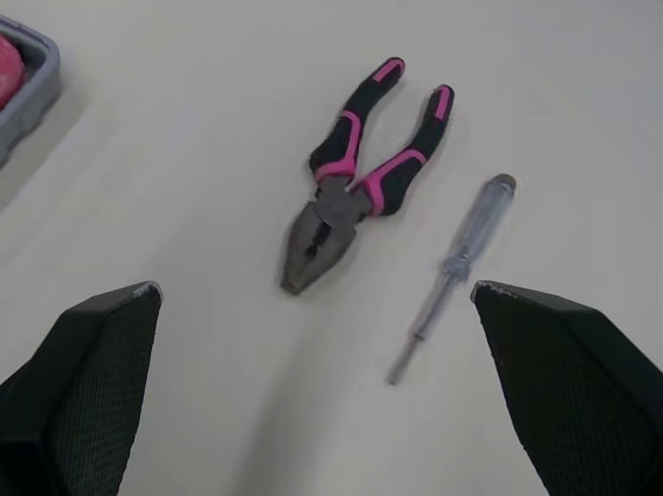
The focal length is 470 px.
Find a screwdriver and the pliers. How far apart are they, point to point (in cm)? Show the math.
Screwdriver: pixel (498, 192), depth ≈ 23.5 cm
Pliers: pixel (323, 230), depth ≈ 20.1 cm
Offset in the image plane ≈ 9.5 cm
Depth offset = 23.5 - 20.1 = 3.4 cm
Straight-line distance = √(offset in the image plane² + depth offset²) = √(9.5² + 3.4²) = 10.1 cm
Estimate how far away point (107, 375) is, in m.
0.07
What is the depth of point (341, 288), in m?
0.21
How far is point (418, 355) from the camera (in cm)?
20.2
